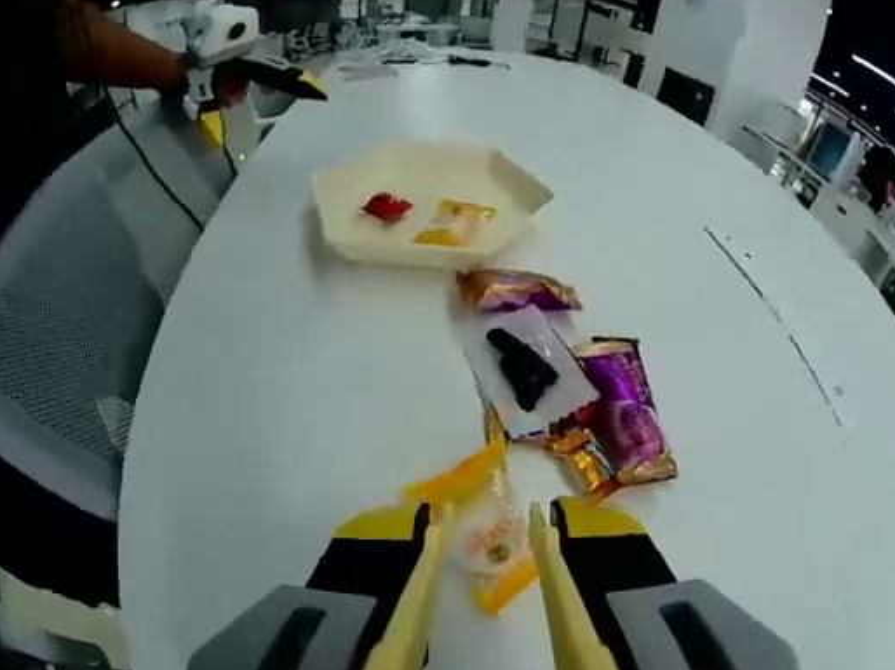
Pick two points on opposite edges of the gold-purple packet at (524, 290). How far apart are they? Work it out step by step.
Actual size ≈ 8.1 cm
Opposite edges: (460, 290), (575, 290)
Size in the image = 575 - 460 = 115 px
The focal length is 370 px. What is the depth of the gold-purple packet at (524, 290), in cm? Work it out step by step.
Depth = focal length · actual size / size in the image = 370 · 8.1 / 115 = 26.1 cm
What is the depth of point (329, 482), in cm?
16.4
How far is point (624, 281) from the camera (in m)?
0.296
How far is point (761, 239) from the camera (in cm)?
42.7
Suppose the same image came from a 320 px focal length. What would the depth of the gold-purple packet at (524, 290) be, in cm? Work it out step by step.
Depth = focal length · actual size / size in the image = 320 · 8.1 / 115 = 22.5 cm
